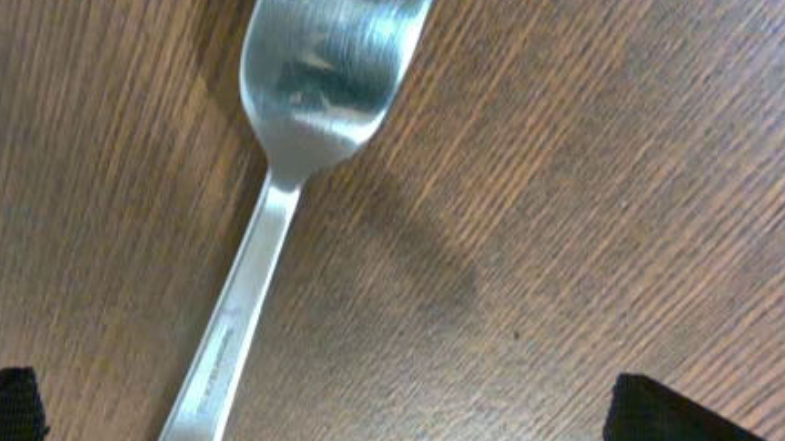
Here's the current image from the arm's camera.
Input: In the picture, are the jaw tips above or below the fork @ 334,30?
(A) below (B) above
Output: A
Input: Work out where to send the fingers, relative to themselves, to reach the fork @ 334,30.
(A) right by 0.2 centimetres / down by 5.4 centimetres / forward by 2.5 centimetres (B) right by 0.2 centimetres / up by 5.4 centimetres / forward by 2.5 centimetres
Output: B
